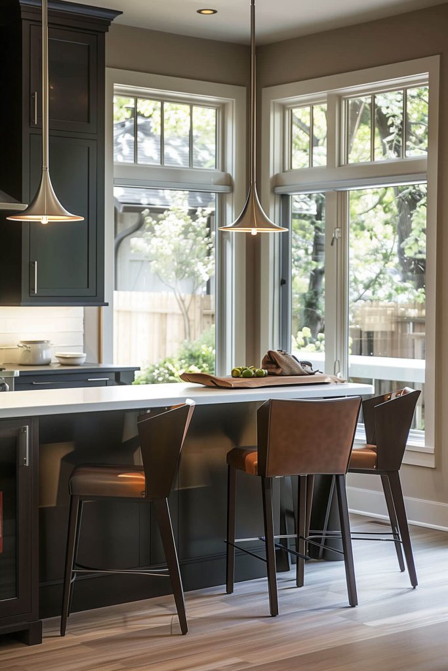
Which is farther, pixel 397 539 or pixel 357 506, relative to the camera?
pixel 357 506

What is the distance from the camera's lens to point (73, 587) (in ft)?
12.3

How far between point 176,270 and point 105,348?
33.3 inches

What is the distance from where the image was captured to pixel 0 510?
3.39 m

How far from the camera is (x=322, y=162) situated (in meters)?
6.22

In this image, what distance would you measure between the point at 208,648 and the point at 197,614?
39 cm

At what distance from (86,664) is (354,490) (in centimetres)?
303

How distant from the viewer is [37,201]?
12.3 feet

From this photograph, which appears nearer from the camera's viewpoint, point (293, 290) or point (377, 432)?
point (377, 432)

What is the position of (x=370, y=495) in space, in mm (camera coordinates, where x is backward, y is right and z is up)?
(-5844, 963, -1056)

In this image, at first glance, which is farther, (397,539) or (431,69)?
(431,69)

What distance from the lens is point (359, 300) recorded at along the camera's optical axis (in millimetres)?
6082

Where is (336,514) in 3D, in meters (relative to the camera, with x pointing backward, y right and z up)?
(-4.58, 0.58, -0.92)

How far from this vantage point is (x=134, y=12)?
5707 mm

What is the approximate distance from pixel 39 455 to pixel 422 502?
110 inches

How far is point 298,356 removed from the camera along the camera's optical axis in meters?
6.51

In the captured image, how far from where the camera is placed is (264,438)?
374cm

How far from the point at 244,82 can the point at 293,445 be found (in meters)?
3.63

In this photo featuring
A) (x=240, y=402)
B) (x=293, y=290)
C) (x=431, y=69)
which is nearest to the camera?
(x=240, y=402)

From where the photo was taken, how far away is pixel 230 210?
661 cm

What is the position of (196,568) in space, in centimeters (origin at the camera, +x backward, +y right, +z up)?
(-415, -13, -109)

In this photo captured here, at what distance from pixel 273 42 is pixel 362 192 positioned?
1.36 m

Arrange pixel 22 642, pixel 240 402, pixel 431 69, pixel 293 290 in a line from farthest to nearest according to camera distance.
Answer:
pixel 293 290, pixel 431 69, pixel 240 402, pixel 22 642
